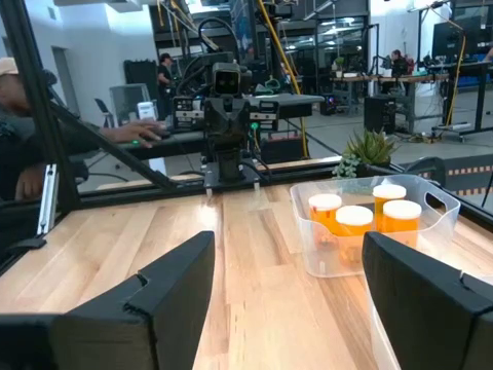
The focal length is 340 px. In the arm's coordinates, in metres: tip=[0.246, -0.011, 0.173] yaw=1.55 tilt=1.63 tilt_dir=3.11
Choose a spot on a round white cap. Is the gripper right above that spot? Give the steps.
Round white cap: pixel (327, 201)
Where the gripper would land: below the picture
Error right in the picture ~ 0.067 m
Error up in the picture ~ 0.339 m
Picture right, in the arm's axes = (cos(yaw), sin(yaw)) = (cos(1.55), sin(1.55)) = (0.021, 1.000)
Picture up, in the arm's axes = (-sin(yaw), cos(yaw)) = (-1.000, 0.021)
Move = error right * picture right + error up * picture up = 0.067 * (0.021, 1.000) + 0.339 * (-1.000, 0.021) = (-0.338, 0.074) m
Target = tip + move = (0.246, -0.011) + (-0.338, 0.074) = (-0.092, 0.063) m
Distance to move = sqrt((-0.338)**2 + 0.074**2) = 0.346 m
Lined up (within 0.02 m)? 0.346 >= 0.02, so no
